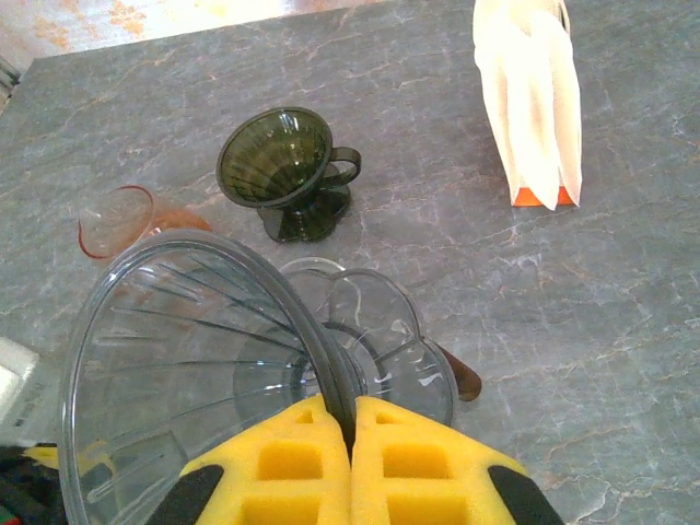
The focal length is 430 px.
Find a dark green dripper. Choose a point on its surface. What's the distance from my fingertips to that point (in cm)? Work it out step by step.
Where the fingertips would meet: at (356, 419), depth ≈ 9.3 cm
Dark green dripper: at (287, 168), depth ≈ 40.9 cm
Forward = object depth - fingertip depth = 40.9 - 9.3 = 31.6 cm
Right of the fingertips ≈ -6.5 cm
Down from the fingertips ≈ -12.1 cm
Total distance = sqrt(forward^2 + right^2 + down^2) = sqrt(31.6^2 + (-6.5)^2 + (-12.1)^2) = 34.5 cm
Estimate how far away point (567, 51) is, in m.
0.30
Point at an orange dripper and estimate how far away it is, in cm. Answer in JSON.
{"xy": [123, 218], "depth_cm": 37.2}
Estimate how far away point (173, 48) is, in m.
0.62
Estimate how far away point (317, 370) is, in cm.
8.8
